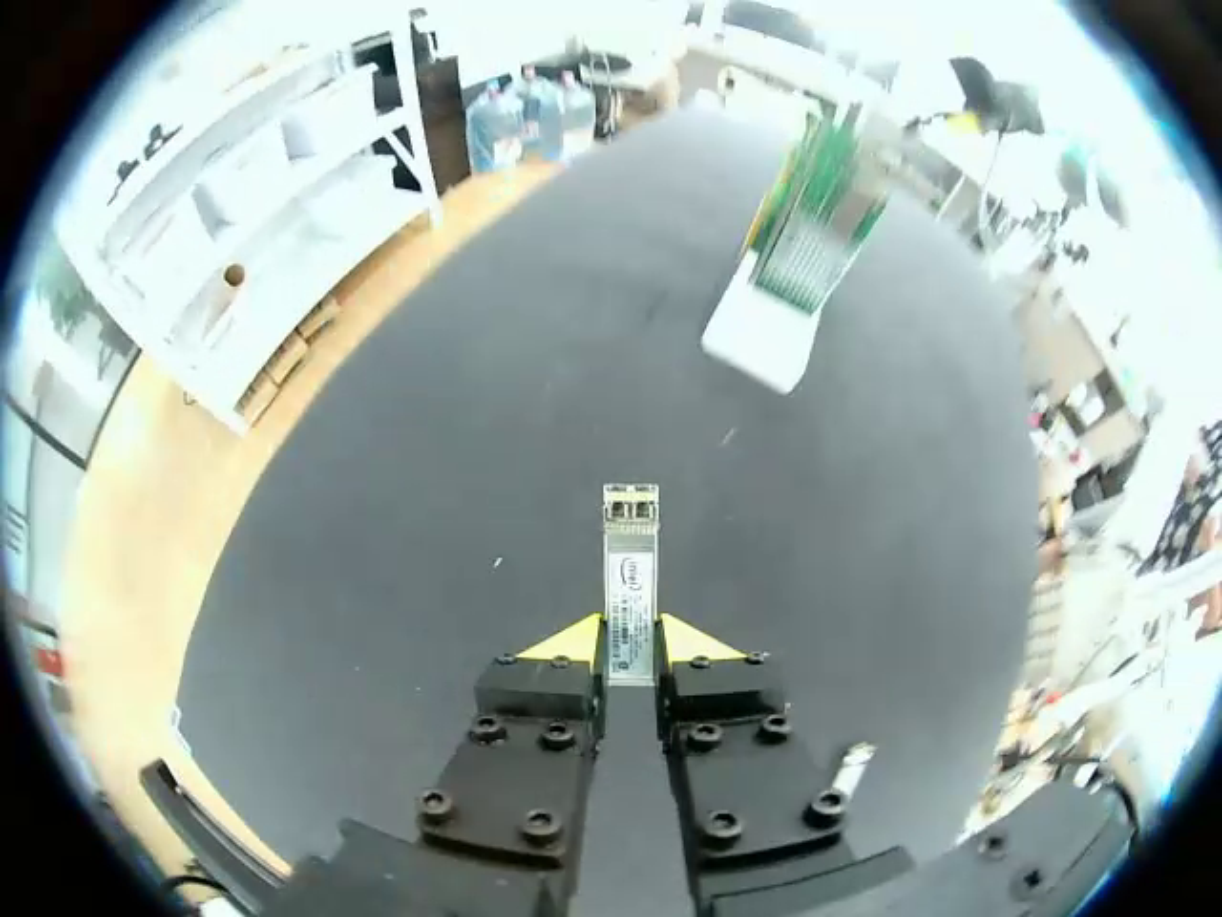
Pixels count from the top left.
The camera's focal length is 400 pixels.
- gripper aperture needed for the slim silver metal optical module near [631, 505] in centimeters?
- 1.4 centimetres
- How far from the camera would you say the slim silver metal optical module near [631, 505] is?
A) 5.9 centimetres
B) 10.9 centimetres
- B) 10.9 centimetres
